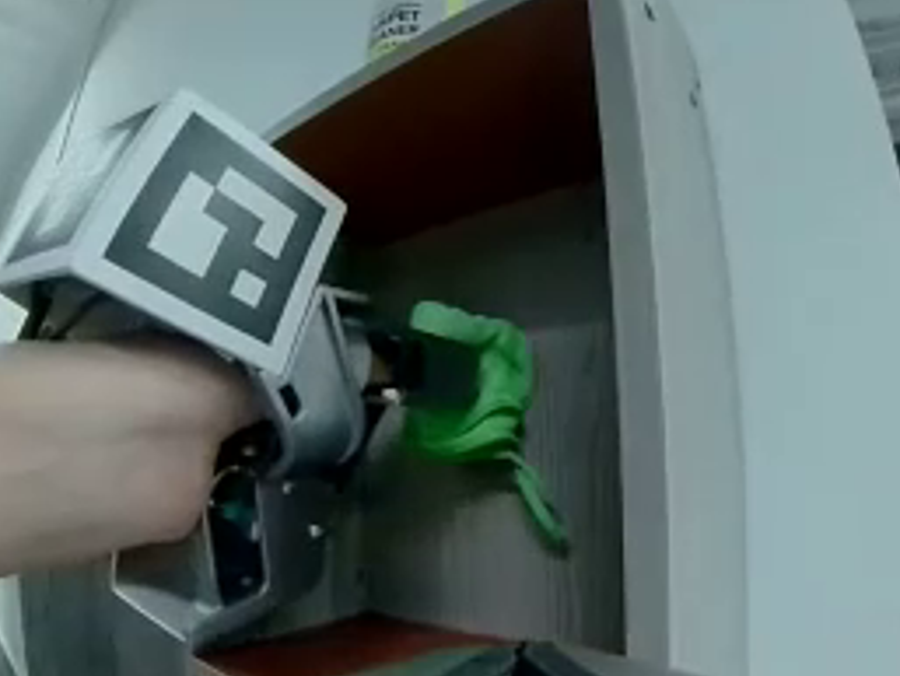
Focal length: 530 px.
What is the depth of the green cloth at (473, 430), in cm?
28.1
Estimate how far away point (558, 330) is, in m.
0.30
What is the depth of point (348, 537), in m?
0.35
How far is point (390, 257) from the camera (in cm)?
38.1
